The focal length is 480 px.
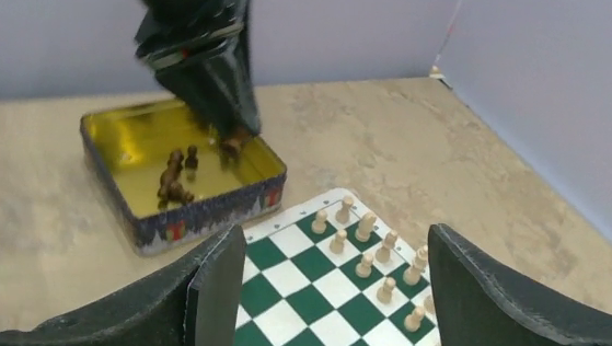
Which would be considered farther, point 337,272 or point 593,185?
point 593,185

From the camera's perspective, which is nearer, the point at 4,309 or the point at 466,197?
the point at 4,309

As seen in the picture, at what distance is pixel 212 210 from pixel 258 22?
0.347 m

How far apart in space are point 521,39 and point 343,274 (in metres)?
0.508

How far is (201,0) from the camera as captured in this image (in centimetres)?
33.0

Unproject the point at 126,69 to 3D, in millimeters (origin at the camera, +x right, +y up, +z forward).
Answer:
(-246, 143, 678)

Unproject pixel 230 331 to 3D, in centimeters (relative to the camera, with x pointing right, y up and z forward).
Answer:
(-2.0, -4.3, 12.9)

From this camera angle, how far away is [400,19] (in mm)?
817

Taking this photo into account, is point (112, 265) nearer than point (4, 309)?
No

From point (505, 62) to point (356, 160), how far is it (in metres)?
0.339

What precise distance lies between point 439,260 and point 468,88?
0.801 metres

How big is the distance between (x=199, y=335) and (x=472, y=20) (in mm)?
853

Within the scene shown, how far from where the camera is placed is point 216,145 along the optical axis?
2.010 feet

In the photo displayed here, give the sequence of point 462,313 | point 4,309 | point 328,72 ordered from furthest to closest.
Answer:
point 328,72 > point 4,309 > point 462,313

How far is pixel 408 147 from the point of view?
0.701m

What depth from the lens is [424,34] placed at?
866 millimetres

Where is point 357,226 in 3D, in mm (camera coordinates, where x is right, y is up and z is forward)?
(61, -62, 555)

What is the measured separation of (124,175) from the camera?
0.543 meters

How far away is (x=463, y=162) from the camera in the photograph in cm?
69.9

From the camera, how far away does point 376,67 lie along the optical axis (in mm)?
870

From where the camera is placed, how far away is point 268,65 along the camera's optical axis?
2.515 ft

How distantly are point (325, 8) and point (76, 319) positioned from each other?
72.5 centimetres

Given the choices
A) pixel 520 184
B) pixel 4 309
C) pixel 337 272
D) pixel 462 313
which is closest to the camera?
pixel 462 313
